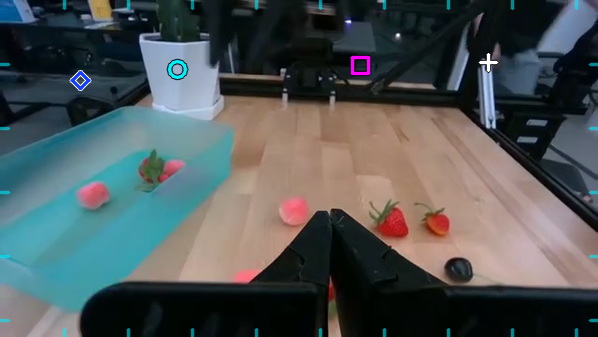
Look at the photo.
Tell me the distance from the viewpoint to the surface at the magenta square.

31.9 inches

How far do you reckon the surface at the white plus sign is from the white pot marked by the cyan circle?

24.8 inches

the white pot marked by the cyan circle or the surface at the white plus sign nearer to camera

The white pot marked by the cyan circle

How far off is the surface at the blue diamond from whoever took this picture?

130.7 inches

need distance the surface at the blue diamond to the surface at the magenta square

145.2 inches

